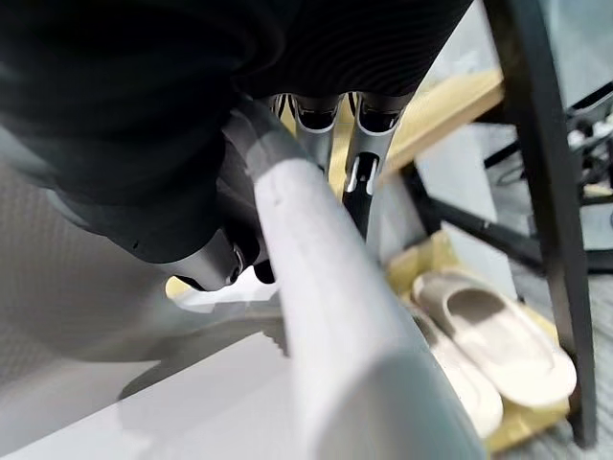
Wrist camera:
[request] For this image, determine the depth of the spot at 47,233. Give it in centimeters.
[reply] ~15cm
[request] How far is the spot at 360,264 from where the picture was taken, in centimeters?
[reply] ~6cm
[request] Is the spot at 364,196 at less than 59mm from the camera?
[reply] no
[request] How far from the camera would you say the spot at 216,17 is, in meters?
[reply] ~0.05m
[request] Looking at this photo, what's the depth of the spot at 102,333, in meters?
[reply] ~0.20m
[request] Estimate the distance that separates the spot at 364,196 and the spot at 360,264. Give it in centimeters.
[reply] ~8cm
